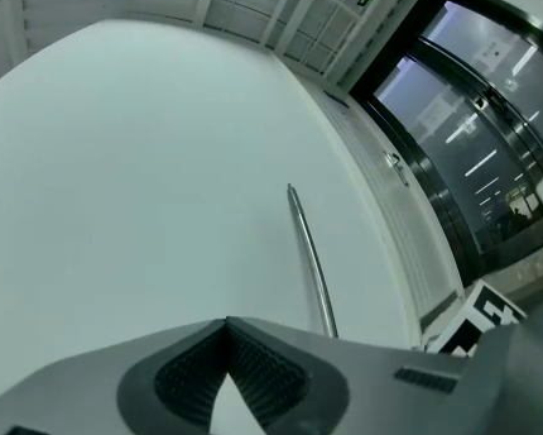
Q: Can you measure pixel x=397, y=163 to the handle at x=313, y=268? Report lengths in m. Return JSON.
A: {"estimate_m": 1.527}
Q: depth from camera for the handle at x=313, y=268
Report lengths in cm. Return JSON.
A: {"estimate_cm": 39.7}
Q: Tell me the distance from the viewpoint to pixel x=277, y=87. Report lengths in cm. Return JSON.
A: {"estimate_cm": 92.6}
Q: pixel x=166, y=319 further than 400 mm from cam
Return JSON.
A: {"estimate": false}
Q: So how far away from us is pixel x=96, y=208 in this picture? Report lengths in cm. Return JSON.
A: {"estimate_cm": 22.5}
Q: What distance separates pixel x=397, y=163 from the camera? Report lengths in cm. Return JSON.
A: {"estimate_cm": 146.7}
